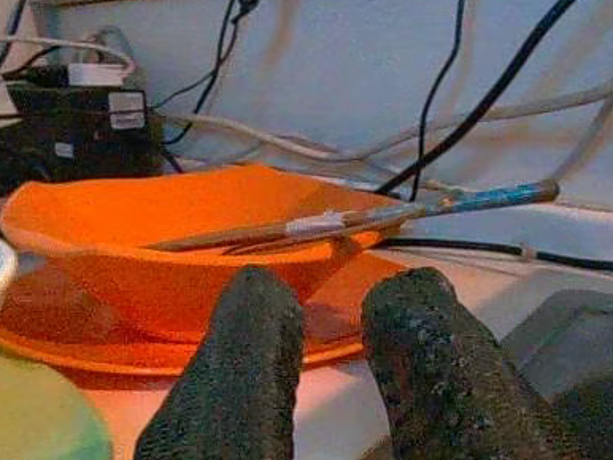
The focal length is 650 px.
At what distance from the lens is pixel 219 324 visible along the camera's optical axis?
0.088 meters

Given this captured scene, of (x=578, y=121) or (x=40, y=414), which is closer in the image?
(x=40, y=414)

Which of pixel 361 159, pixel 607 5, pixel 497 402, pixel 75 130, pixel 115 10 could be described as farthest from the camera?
pixel 115 10

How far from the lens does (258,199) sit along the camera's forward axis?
1.317 ft

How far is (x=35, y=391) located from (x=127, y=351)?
0.196 feet

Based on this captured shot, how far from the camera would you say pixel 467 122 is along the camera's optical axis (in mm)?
396

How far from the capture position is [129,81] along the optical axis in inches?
25.41

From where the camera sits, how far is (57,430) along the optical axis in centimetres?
20.2

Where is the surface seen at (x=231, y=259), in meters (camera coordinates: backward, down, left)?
(-0.241, 0.011, 0.029)

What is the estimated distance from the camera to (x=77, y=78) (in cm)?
61.4

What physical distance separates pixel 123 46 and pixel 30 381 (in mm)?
551

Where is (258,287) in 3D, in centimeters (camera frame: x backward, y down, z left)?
(-9.8, 0.9, 0.8)

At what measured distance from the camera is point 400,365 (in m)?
0.085

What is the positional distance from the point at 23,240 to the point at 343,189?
0.569ft

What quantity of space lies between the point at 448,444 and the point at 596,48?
0.389m

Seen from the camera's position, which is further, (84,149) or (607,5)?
(84,149)

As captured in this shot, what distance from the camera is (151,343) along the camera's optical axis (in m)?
0.293

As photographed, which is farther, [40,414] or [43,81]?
[43,81]

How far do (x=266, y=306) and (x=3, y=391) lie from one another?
0.174 metres

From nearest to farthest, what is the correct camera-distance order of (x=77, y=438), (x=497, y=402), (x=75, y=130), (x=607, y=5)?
(x=497, y=402) < (x=77, y=438) < (x=607, y=5) < (x=75, y=130)

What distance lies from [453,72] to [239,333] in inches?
16.10

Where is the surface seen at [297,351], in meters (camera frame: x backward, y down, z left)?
(-0.093, 0.018, 0.001)

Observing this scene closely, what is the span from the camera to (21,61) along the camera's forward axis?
73.6cm
